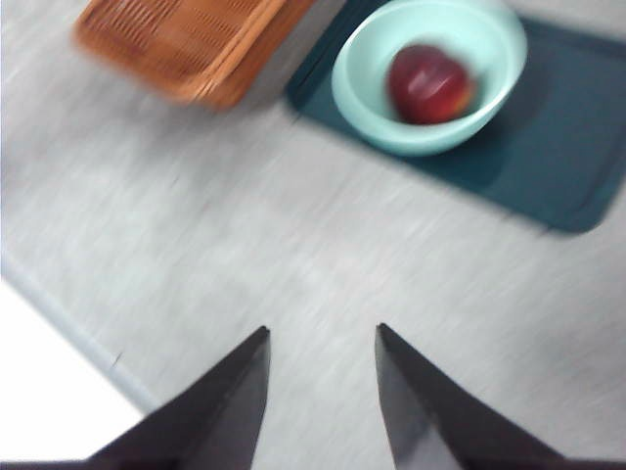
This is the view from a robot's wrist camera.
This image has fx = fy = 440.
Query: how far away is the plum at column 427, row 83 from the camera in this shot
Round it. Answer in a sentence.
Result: In camera coordinates, the plum at column 427, row 83 has a depth of 29cm.
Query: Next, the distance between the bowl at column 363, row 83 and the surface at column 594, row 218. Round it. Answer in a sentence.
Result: A straight line from the bowl at column 363, row 83 to the surface at column 594, row 218 would be 18cm long.
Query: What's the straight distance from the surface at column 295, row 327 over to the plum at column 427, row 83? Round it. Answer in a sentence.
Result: In the real scene, the surface at column 295, row 327 and the plum at column 427, row 83 are separated by 19cm, point to point.
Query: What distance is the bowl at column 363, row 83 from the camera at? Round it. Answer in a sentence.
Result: The distance between the camera and the bowl at column 363, row 83 comes out to 33cm.
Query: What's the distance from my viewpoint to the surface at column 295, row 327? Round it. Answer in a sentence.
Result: The surface at column 295, row 327 sits 32cm from the camera.
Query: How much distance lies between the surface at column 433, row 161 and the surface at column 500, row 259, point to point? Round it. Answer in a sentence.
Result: As the crow flies, the surface at column 433, row 161 to the surface at column 500, row 259 is 9cm.
